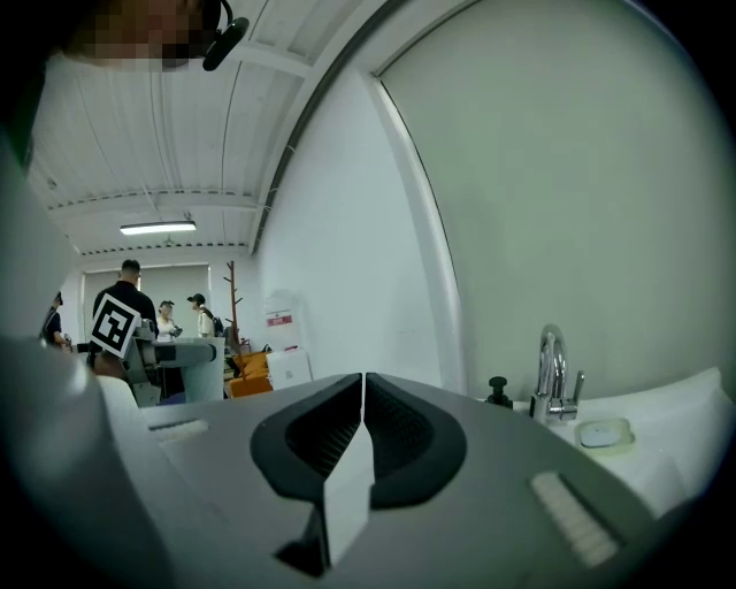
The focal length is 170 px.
Q: camera distance: pixel <388, 191> less than pixel <253, 253>?
A: yes
Q: Give me the range from the camera to pixel <499, 181>. Reply in plain English.
A: Estimated at 41.8 centimetres.
Q: Tell me the distance between the camera and pixel <339, 198>. Reply in plain English.
A: Maybe 85.6 centimetres.
Q: Guess how far pixel <252, 148> is from the lens. Reply in plain English.
A: 142.1 centimetres from the camera.
Q: In this photo, does pixel <485, 194> lie less than 30 centimetres from the point the shot was taken from?
A: no
Q: Please estimate how far pixel <253, 253> lies from pixel <485, 194>. Reply in plain English.
A: Around 478.1 centimetres.
